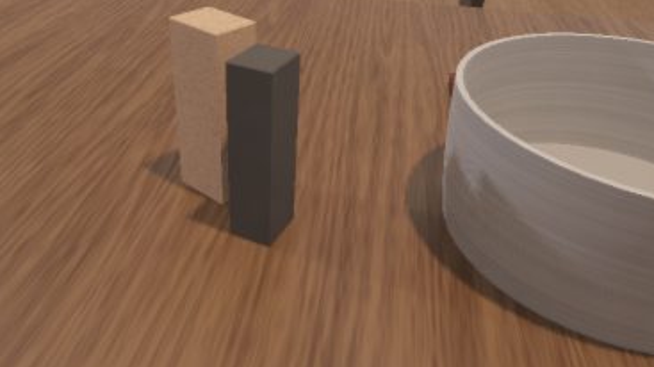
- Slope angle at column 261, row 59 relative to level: 1°
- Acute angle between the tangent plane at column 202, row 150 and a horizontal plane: 90°
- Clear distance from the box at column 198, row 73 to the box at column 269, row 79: 0.018 m
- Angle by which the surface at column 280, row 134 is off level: 90°
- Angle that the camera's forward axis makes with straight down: 57°
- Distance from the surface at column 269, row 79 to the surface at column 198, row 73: 0.074 m
